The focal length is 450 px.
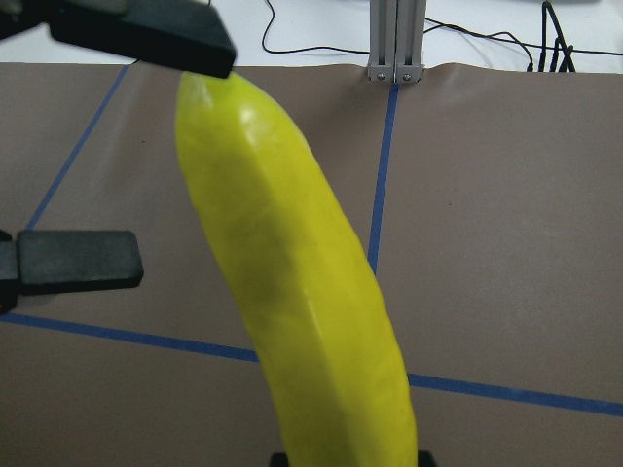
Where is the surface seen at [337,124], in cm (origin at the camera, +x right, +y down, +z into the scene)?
(3.1, -13.2, 55.0)

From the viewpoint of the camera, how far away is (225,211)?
0.393ft

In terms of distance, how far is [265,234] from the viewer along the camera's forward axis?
0.117 metres

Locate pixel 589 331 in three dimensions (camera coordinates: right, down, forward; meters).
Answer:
(0.237, 0.085, 0.382)

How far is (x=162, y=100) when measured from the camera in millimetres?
615

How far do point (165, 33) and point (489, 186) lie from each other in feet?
1.413

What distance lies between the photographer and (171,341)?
42.4 cm

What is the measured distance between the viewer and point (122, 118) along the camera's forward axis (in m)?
0.607

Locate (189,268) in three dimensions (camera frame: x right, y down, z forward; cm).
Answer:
(-12.7, 3.7, 46.6)

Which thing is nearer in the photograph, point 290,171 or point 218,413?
point 290,171

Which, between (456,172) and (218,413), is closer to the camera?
(218,413)

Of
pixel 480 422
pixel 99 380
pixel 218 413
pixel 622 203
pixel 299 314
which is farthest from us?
pixel 622 203

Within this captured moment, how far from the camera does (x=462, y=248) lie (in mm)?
439

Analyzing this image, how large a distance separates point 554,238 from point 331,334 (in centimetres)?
39.1

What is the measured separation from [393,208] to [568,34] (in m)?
0.530

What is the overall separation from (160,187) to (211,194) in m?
0.440

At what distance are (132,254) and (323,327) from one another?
0.262ft

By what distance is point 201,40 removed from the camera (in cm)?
10.7

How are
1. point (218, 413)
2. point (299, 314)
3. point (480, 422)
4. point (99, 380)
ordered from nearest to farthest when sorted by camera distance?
point (299, 314) → point (480, 422) → point (218, 413) → point (99, 380)

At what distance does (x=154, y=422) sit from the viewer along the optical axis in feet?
1.267

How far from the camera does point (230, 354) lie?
41.0 cm

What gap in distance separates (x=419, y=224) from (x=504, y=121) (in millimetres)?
177
